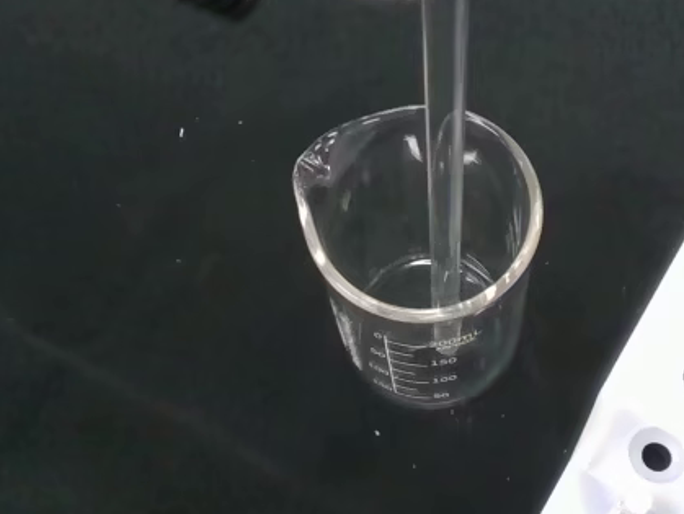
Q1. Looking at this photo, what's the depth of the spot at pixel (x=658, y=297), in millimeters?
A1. It's 270 mm away.

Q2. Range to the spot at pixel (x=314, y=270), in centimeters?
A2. I'd estimate 37.9 cm.

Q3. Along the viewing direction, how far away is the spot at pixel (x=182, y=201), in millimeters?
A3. Estimated at 398 mm.

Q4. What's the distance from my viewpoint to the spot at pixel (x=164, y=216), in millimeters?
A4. Depth: 396 mm.

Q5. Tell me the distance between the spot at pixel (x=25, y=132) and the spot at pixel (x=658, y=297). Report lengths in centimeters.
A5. ~27.1 cm

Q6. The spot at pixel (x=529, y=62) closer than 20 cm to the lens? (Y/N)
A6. N

